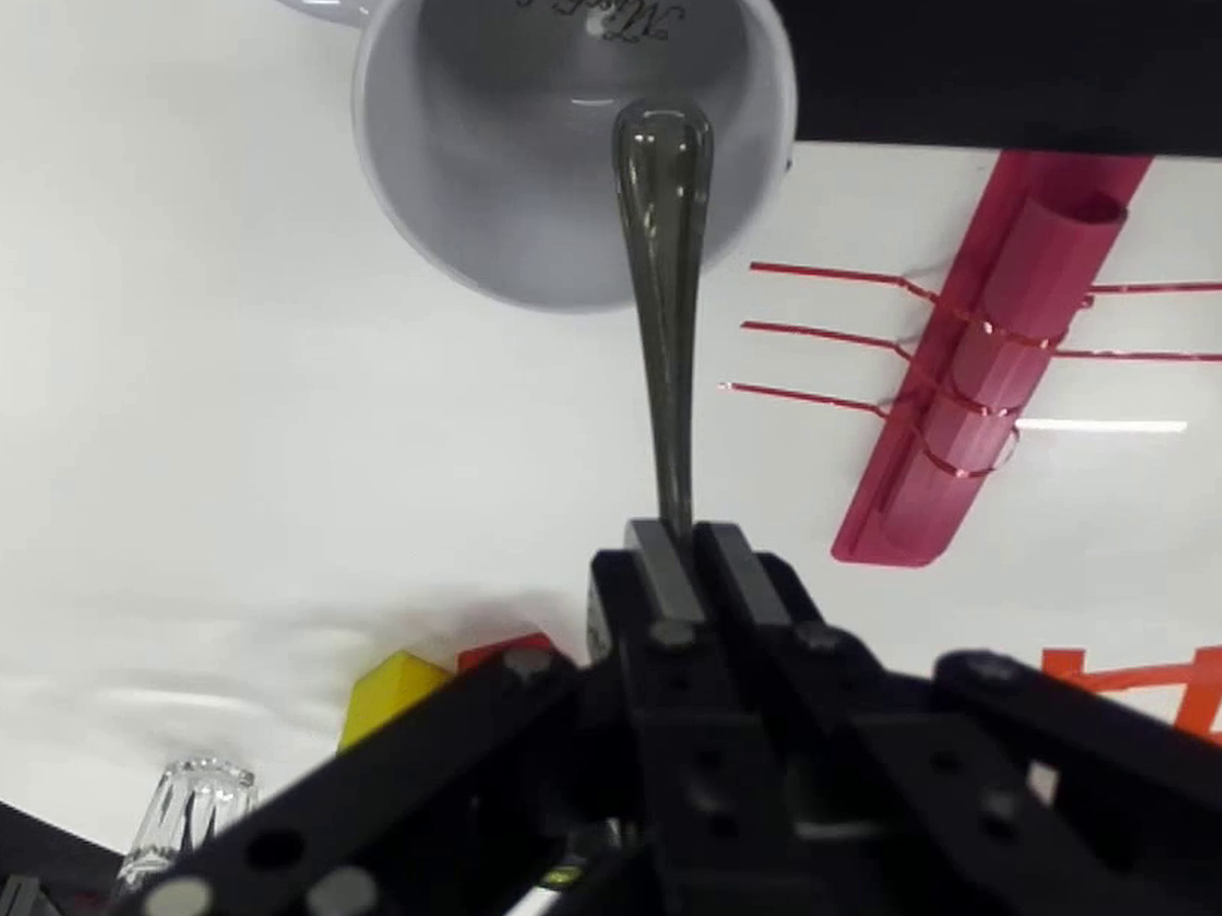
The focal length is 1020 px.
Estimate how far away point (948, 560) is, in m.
0.432
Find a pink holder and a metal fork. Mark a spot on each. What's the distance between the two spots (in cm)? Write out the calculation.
Pink holder: pixel (1001, 361), depth ≈ 32.6 cm
Metal fork: pixel (664, 272), depth ≈ 18.1 cm
Gap across the image ≈ 13.4 cm
Depth gap = 32.6 - 18.1 = 14.5 cm
Total distance = sqrt(gap across the image^2 + depth gap^2) = sqrt(13.4^2 + 14.5^2) = 19.7 cm
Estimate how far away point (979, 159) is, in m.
0.306
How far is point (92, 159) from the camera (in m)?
0.333
